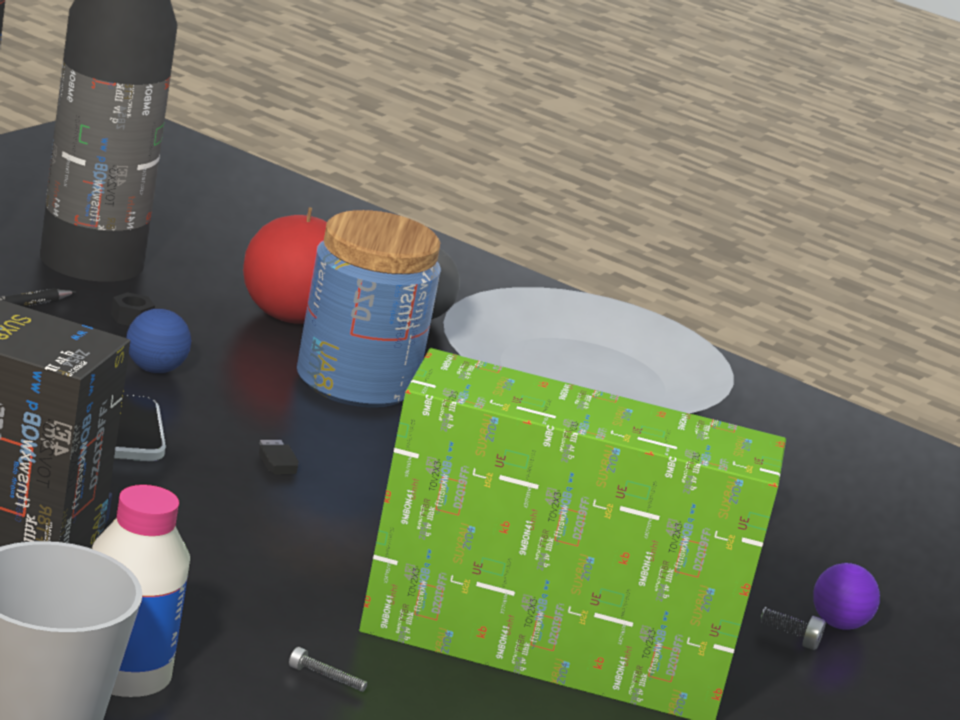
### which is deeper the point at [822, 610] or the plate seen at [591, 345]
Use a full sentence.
Ranking the point at [822, 610] and the plate seen at [591, 345] by depth, the farther comes out as the plate seen at [591, 345].

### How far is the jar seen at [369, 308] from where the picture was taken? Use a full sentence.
The camera sees the jar seen at [369, 308] at a depth of 1.55 m.

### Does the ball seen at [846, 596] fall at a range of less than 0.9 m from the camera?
no

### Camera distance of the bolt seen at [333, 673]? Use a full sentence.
The distance from the camera to the bolt seen at [333, 673] comes out to 1.26 m.

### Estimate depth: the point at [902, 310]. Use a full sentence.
Looking through the camera, the point at [902, 310] is about 3.84 m away.

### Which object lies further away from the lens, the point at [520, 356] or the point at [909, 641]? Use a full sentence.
Out of the point at [520, 356] and the point at [909, 641], the one further from the camera is the point at [520, 356].

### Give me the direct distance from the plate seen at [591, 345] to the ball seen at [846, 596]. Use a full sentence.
The Euclidean distance from the plate seen at [591, 345] to the ball seen at [846, 596] measures 0.40 m.

